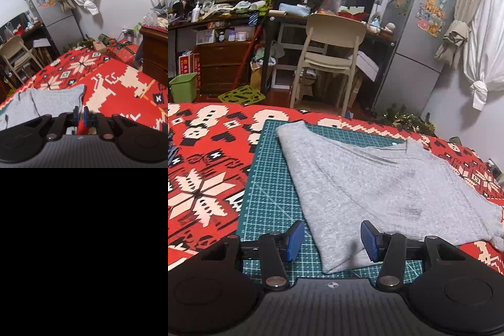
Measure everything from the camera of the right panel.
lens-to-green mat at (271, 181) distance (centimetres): 23.6
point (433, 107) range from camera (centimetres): 162.7
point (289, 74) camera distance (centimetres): 160.9
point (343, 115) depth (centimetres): 125.3
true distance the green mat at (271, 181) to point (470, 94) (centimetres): 161.6
